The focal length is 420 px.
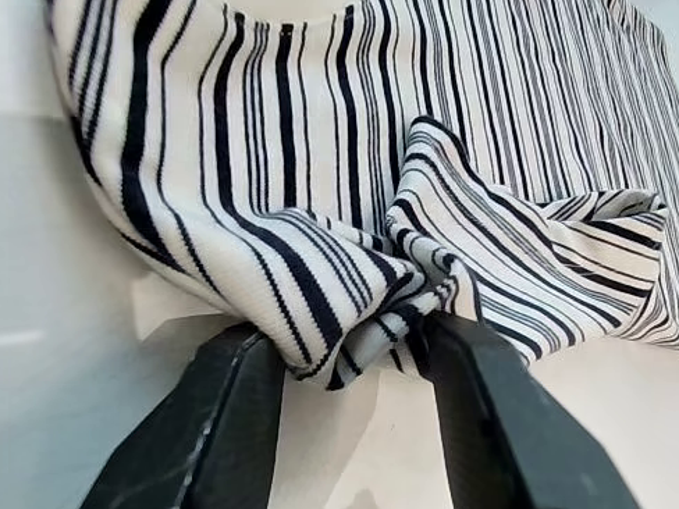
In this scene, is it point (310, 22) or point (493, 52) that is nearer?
point (310, 22)

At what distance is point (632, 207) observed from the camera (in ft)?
0.529

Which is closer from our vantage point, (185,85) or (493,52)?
(185,85)

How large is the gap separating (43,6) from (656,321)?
25.0 centimetres

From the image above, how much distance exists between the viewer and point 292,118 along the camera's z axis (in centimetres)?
11.5

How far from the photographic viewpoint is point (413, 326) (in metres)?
0.098

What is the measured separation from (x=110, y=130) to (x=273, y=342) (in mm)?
51

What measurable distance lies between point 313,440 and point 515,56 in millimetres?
202

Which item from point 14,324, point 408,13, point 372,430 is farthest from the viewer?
point 408,13

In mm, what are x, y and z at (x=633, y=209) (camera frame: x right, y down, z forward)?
(115, -18, 161)

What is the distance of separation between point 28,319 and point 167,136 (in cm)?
4.3

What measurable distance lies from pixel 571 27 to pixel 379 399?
28.2 centimetres

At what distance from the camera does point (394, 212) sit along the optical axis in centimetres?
11.7

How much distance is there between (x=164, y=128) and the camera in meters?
0.093

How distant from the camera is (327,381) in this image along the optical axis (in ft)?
0.298

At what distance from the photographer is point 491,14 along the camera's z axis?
0.678ft

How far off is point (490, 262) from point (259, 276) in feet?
0.268

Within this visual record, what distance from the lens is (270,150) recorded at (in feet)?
0.353

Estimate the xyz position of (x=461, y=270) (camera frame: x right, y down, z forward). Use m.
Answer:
(0.031, 0.004, 0.106)

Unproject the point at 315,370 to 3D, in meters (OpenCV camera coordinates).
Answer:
(-0.005, 0.024, 0.085)

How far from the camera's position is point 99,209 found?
8.5 centimetres

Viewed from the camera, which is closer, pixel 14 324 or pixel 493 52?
pixel 14 324

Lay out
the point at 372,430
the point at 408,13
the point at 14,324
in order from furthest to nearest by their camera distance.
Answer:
the point at 408,13 > the point at 372,430 > the point at 14,324
